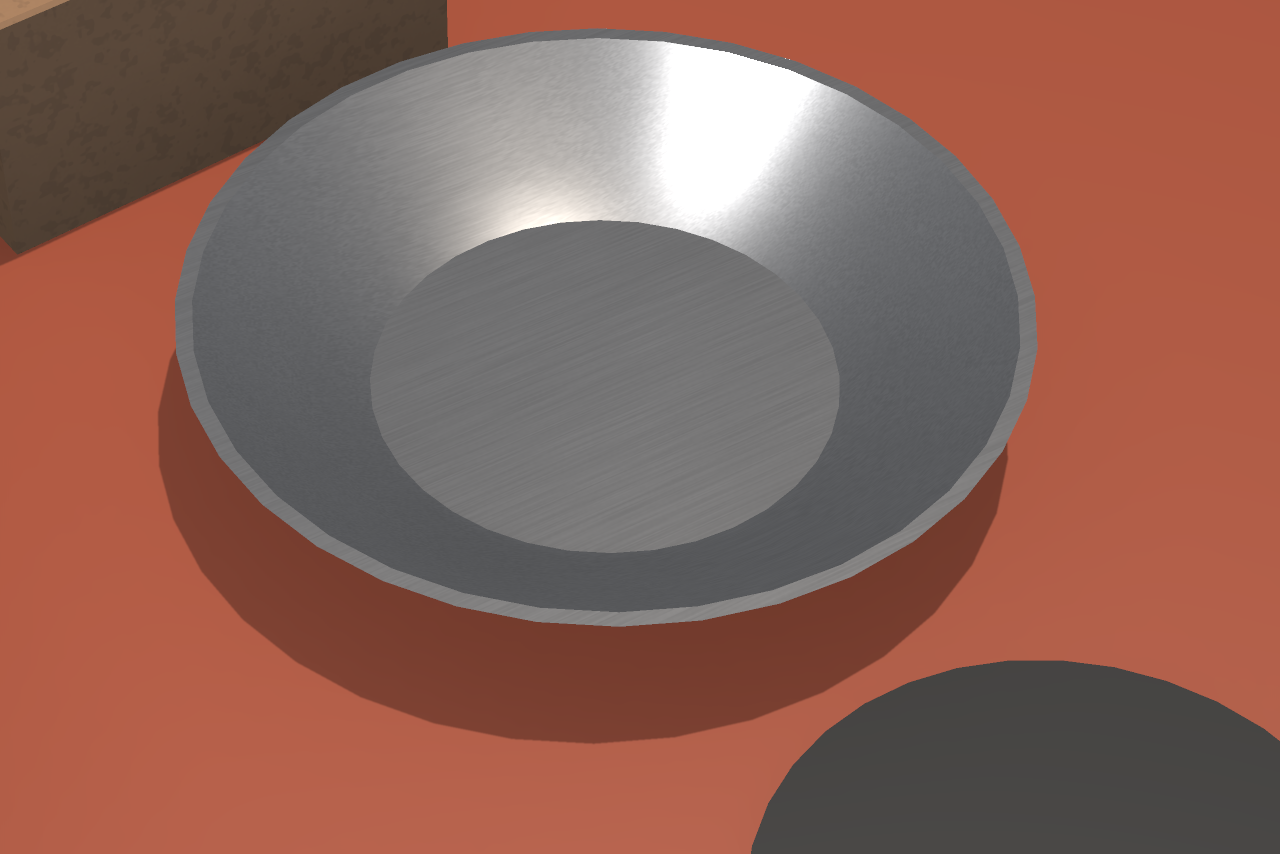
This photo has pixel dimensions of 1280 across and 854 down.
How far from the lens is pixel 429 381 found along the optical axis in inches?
21.76

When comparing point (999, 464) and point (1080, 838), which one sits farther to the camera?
point (999, 464)

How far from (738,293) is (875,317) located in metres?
0.027

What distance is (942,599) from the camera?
1.723 feet

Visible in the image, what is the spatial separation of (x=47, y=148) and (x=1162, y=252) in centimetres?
21.0

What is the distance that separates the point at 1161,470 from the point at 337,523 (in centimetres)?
14.8

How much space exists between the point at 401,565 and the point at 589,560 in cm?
3.8

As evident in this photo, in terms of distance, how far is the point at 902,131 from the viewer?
574 millimetres

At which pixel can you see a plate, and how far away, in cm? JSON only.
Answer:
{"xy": [605, 327], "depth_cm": 56.4}

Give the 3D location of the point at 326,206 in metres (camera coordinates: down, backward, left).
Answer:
(-0.041, -0.568, 0.058)

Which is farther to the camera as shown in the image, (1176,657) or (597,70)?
(597,70)

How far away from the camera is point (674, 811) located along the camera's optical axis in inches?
19.39

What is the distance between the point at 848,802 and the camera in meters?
0.490

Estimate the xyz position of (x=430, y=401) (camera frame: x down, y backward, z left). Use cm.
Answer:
(-0.5, -54.9, 3.7)

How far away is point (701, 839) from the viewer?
19.24 inches

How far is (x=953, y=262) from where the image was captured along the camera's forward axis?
557mm

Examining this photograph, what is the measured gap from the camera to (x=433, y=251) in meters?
0.575
